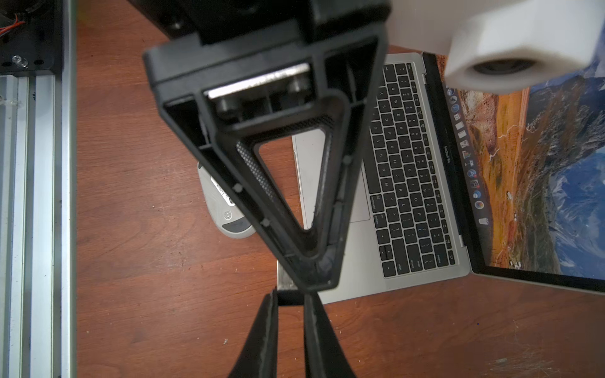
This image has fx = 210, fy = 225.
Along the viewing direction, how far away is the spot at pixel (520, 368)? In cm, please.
28 centimeters
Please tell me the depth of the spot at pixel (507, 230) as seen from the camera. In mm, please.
243 millimeters
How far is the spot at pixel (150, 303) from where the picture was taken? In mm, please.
248 millimeters
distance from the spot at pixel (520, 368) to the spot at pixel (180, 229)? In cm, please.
47 centimeters
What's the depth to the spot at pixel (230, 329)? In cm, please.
25 centimeters
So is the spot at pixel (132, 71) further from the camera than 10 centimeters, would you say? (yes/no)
yes
